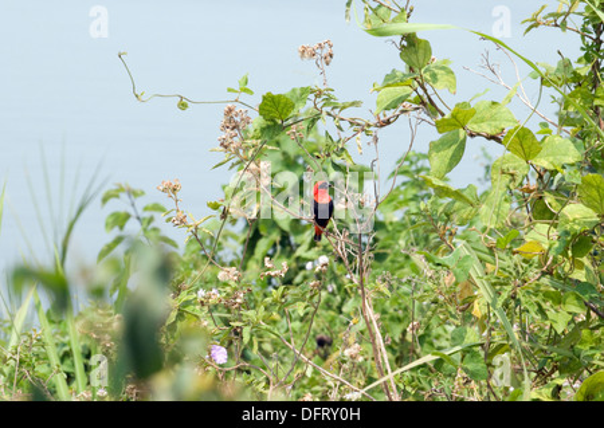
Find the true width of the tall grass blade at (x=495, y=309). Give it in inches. 0.7 in, roughly.
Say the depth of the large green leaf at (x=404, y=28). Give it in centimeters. Roughly 194.9 cm.
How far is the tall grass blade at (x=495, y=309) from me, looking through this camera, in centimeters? Roughly 205.7 cm.
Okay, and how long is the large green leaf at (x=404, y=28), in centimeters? Probably 16.7 cm.
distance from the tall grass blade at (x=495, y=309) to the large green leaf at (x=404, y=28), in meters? They're about 0.564 m apart.
